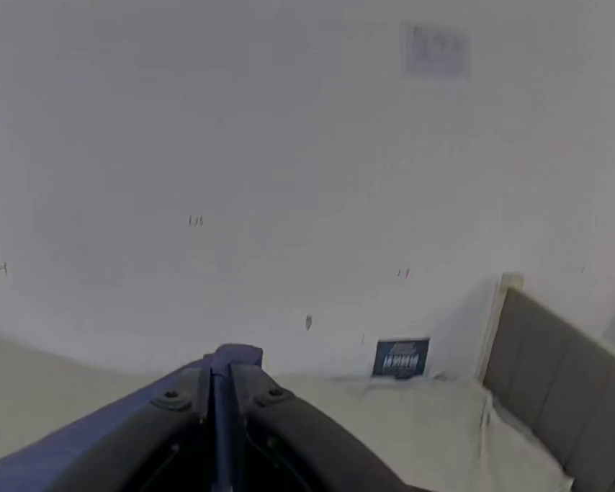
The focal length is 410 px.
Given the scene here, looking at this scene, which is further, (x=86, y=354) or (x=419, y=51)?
(x=86, y=354)

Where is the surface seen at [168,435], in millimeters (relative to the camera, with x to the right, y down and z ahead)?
(-27, 40, 76)

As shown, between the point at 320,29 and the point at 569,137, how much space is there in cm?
91.3

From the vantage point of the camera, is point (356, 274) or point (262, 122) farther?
point (356, 274)

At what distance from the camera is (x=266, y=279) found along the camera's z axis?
117.0 centimetres

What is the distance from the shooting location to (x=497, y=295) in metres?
1.239

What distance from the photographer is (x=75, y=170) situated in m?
1.025

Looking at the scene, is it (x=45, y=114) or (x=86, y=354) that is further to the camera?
(x=86, y=354)

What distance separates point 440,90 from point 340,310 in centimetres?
70.6

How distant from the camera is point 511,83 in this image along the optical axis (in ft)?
3.733

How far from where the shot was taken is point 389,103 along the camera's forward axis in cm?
110.1

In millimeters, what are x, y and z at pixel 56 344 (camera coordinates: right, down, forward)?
(-790, 345, 1135)

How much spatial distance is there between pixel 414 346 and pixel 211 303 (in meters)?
0.652

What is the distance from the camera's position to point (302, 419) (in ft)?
0.272

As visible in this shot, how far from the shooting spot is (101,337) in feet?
3.759

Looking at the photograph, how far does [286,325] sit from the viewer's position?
47.69 inches

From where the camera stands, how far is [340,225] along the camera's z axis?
3.817 ft

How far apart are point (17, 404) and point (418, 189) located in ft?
4.102

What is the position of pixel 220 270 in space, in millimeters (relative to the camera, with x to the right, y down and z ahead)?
(-246, 72, 1145)

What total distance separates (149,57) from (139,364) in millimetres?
929

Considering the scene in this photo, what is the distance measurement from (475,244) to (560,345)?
437 millimetres
